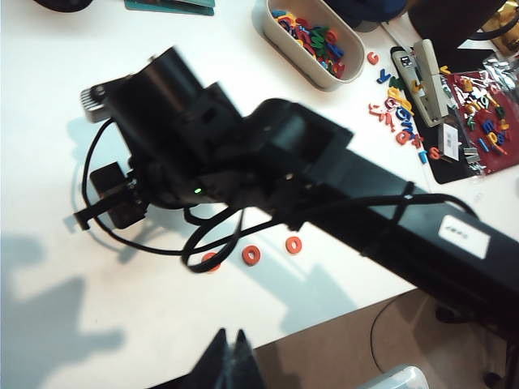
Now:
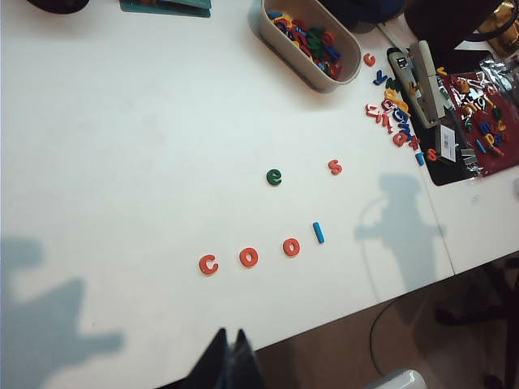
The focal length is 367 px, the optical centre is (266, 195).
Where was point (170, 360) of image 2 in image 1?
[173, 356]
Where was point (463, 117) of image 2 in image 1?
[466, 115]
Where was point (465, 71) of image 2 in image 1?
[468, 70]
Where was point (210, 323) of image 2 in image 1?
[210, 322]
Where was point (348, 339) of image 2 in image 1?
[348, 336]
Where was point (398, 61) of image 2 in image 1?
[401, 60]
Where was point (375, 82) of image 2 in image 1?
[378, 80]
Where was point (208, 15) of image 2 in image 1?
[212, 14]
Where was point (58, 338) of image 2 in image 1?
[63, 334]
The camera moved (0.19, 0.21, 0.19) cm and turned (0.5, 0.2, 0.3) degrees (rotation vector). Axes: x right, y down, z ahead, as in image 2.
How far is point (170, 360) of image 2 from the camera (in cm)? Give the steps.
In image 1: (173, 356)
Lens distortion: small
With the camera's turn undone = (173, 356) rotated by (-0.5, -0.2, -0.3) degrees = (172, 360)
Shift in x = 172 - 170 = 2 px, too small to triangulate
Depth ≈ 41.3 cm
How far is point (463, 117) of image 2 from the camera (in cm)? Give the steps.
In image 1: (466, 115)
Lens distortion: small
With the camera's turn undone = (466, 115) rotated by (-0.5, -0.2, -0.3) degrees = (464, 117)
Shift in x = 464 - 463 = 1 px, too small to triangulate
Depth ≈ 75.4 cm
